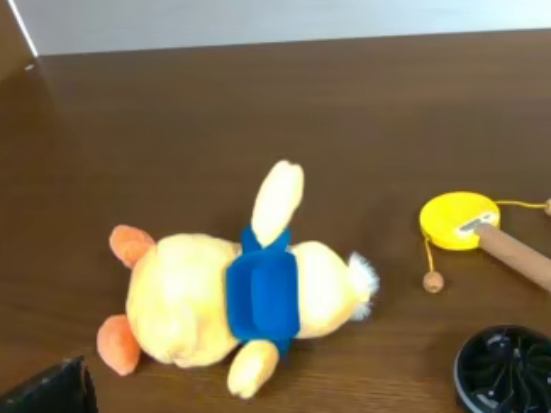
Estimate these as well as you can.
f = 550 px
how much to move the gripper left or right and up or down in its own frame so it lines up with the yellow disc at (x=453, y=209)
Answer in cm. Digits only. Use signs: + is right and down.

6.2, 8.9

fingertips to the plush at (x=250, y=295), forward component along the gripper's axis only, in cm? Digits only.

14.3

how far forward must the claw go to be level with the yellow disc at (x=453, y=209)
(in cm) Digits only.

24.1

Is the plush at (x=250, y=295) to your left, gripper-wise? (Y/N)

Y

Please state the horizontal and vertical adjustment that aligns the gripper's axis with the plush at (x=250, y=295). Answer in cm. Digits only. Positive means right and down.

-5.0, 8.5

